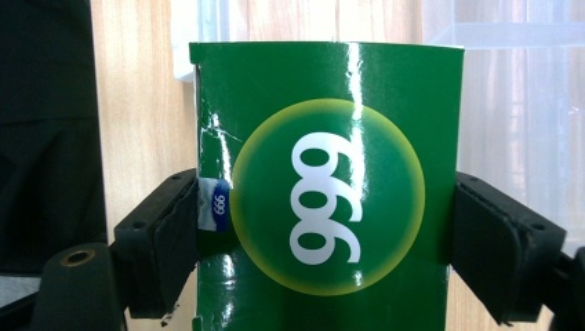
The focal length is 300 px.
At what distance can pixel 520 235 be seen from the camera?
0.210ft

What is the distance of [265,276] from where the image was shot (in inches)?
3.39

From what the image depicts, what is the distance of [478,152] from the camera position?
0.268 metres

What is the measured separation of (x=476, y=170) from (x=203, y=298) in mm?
267

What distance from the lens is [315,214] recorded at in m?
0.082

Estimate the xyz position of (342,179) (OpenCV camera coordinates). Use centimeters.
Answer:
(1.4, 0.4, 8.1)

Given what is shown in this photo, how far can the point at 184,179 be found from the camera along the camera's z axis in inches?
3.40

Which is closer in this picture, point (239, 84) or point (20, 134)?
point (239, 84)

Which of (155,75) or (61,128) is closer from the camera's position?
(155,75)

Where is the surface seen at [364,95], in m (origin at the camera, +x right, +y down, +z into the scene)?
(0.019, -0.018, 0.078)

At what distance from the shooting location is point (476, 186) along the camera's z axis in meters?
0.082

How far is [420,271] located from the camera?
8.6 centimetres

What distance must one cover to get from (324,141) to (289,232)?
27 millimetres

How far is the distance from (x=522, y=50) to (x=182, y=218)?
0.323 meters

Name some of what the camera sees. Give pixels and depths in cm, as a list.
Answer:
- green box [324,186]: 8.1 cm

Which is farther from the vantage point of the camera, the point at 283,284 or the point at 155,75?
the point at 155,75

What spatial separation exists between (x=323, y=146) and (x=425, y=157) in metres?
0.028

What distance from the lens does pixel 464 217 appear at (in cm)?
8.1
